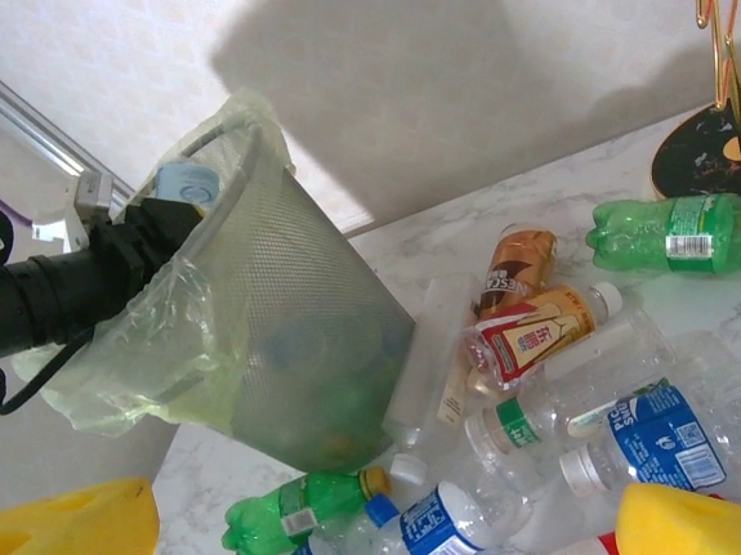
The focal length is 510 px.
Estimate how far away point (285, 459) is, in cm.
47.8
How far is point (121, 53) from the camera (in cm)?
63.5
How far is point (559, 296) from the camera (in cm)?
41.0
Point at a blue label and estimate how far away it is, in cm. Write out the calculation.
Location: (660, 437)
Opposite edges: (630, 463), (700, 425)
Span in pixels = √((700 - 630)² + (463 - 425)²) = 80 px
Actual span ≈ 4.6 cm
Distance from the camera = focal length × actual span / span in pixels = 510 × 4.6 / 80 = 29.3 cm
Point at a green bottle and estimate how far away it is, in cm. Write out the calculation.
Location: (723, 232)
Opposite edges: (689, 197), (689, 271)
Span in pixels = 271 - 197 = 74 px
Actual span ≈ 5.7 cm
Distance from the camera = focal length × actual span / span in pixels = 510 × 5.7 / 74 = 39.3 cm
